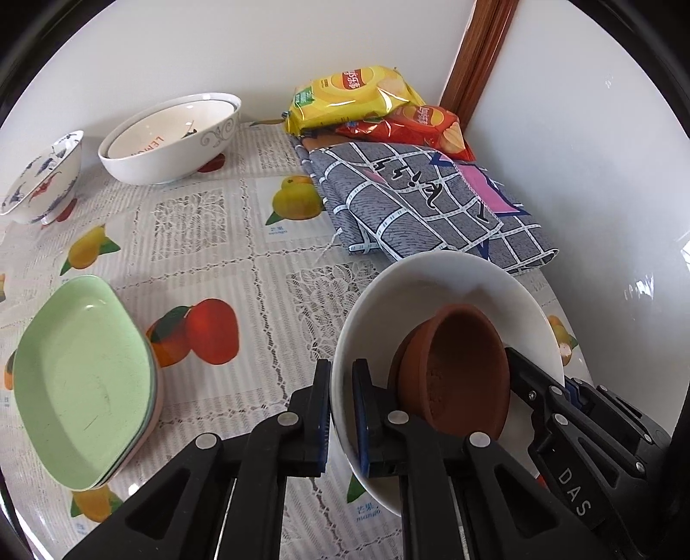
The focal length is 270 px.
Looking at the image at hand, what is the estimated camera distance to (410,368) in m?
0.09

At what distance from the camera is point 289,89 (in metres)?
0.34

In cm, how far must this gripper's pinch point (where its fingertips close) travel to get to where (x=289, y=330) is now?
7.3

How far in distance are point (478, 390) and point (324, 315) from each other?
0.12m

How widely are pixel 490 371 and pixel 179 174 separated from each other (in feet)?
1.09

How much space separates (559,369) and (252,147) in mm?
396

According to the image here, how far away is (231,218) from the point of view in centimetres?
23.4

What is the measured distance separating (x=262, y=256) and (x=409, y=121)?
28.6 centimetres

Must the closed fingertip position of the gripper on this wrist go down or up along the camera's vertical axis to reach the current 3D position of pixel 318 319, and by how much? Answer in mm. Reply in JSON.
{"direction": "up", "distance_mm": 20}

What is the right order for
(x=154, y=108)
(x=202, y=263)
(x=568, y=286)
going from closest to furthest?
(x=202, y=263) < (x=154, y=108) < (x=568, y=286)

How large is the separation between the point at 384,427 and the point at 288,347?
0.12 m

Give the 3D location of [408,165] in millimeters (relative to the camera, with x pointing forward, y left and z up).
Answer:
(259, -75, 149)

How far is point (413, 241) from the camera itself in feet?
0.59

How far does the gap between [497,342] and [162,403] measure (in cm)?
20.2

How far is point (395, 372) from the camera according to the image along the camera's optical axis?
105mm

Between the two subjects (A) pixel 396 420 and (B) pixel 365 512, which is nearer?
(A) pixel 396 420

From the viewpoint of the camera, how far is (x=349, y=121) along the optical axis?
29.8 centimetres

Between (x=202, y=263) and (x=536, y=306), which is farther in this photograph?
(x=202, y=263)

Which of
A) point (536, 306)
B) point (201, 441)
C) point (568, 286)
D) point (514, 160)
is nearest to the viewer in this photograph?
point (201, 441)

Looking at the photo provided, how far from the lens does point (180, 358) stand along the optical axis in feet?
0.54

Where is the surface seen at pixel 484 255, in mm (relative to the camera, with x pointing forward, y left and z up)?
(247, -150, 46)

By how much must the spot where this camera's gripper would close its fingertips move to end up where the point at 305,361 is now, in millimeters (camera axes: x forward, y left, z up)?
(53, 24, -9)

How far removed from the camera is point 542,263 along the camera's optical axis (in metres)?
0.26

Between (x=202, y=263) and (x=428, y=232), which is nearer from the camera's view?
(x=428, y=232)

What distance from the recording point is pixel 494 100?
35.0cm

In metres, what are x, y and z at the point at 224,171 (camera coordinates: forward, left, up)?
(0.273, 0.140, 0.156)

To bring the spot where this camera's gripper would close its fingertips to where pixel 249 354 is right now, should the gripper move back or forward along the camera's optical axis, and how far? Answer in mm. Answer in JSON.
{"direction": "forward", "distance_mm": 48}
